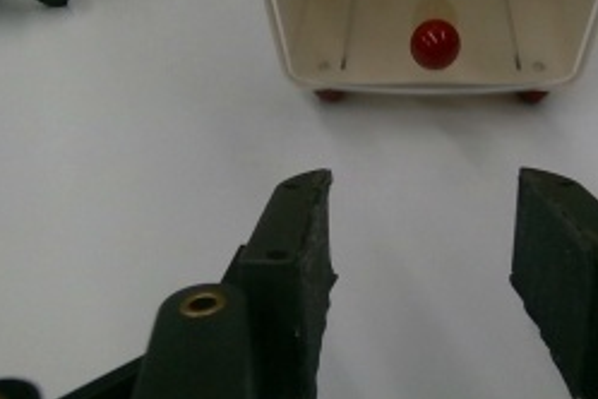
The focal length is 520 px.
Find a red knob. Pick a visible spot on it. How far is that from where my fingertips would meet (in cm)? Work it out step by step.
Where the fingertips would meet: pixel (419, 213), depth ≈ 11.2 cm
Red knob: pixel (435, 42), depth ≈ 19.5 cm
Ahead = object depth − fingertip depth = 19.5 − 11.2 = 8.3 cm
Right of the fingertips ≈ 1.3 cm
Down from the fingertips ≈ -5.8 cm
Straight-line distance = √(ahead² + right² + down²) = √(8.3² + 1.3² + (-5.8)²) = 10.2 cm
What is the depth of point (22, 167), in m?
0.23
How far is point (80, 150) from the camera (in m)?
0.23
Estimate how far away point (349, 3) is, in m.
0.20
